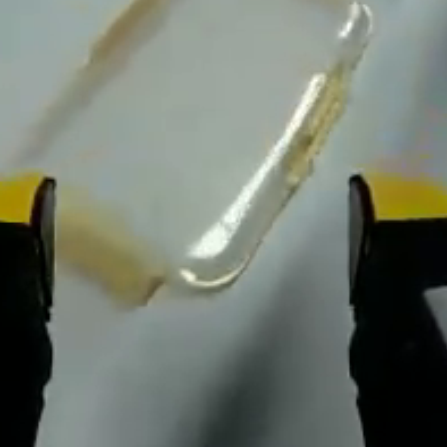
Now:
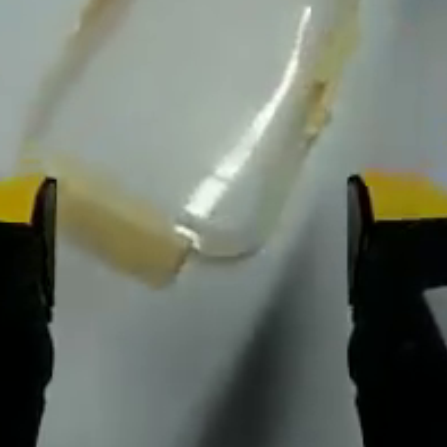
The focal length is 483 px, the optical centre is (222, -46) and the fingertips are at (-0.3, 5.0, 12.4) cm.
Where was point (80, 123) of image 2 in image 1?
[80, 152]
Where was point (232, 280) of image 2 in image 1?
[207, 309]
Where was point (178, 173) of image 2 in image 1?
[174, 211]
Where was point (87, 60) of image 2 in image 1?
[93, 93]
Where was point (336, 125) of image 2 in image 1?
[319, 177]
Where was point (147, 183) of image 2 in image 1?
[142, 217]
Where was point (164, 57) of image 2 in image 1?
[169, 100]
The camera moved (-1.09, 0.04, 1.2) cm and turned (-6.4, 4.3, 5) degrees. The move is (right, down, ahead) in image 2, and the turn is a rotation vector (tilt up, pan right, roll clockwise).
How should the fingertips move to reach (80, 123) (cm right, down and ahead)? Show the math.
Match in image 1: (80, 152)
Lens distortion: significant, but it mostly cancels in the depth
Corrected for the turn = (80, 152) rotated by (6.4, -4.3, -5) degrees = (62, 108)
Shift in x = 62 - 80 = -18 px
Pixels from centre = 62 - 222 = -160 px
Depth = (focal length × move right - pixels from centre × move ahead) / shift = (483 × (-1.09) - (-160) × 1.2) / (-18) = (-526.47 - (-192)) / (-18) = -334.47 / (-18) = 18.6 cm
Right of the camera ≈ -5.9 cm
Down from the camera ≈ 7.0 cm
Offset = (right, down, depth) - fingertips = (-5.9, 7.0, 18.6) - (-0.3, 5.0, 12.4) = (-5.6, 2.0, 6.2) cm
Between the fingers? no
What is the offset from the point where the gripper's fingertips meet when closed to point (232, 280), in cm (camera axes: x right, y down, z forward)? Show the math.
Match in image 1: (207, 309)
Lens distortion: too large to triangulate
Depth by eye ≈ 14.9 cm
Right of the camera ≈ 0.4 cm
Down from the camera ≈ 12.1 cm
Offset = (right, down, depth) - fingertips = (0.4, 12.1, 14.9) - (-0.3, 5.0, 12.4) = (0.7, 7.1, 2.5) cm
Between the fingers? no
